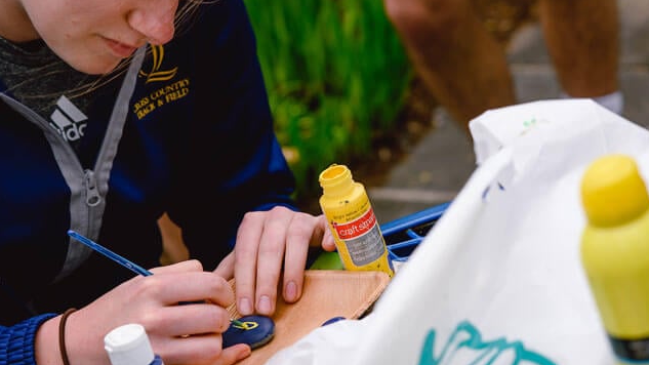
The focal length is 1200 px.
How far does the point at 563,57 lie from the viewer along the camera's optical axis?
3054 mm

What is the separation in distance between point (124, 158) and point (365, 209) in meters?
0.50

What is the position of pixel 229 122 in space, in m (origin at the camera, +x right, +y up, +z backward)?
(-0.15, 0.10, -1.93)

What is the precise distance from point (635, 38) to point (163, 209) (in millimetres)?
2356

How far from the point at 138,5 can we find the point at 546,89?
7.65ft

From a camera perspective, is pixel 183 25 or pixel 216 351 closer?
pixel 216 351

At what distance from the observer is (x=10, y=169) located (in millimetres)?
1646

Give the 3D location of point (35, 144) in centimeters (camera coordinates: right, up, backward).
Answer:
(-40, 5, -167)

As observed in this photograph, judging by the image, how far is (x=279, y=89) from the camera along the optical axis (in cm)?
385

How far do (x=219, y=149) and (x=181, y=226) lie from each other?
191 mm

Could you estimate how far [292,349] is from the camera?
113 cm

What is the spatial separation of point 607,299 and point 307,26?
3086 millimetres

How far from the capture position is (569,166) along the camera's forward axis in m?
1.12

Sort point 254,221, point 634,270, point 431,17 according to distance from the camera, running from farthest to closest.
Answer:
point 431,17 > point 254,221 > point 634,270

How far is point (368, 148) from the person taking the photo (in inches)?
147

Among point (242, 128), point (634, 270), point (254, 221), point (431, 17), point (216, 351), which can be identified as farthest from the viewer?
point (431, 17)

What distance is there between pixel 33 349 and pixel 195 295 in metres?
0.20

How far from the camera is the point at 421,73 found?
10.3 feet

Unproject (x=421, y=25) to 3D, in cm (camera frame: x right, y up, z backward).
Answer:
(24, 39, -298)

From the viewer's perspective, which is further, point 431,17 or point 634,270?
point 431,17

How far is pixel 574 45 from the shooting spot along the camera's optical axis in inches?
119

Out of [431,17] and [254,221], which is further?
[431,17]

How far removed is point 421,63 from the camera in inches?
120
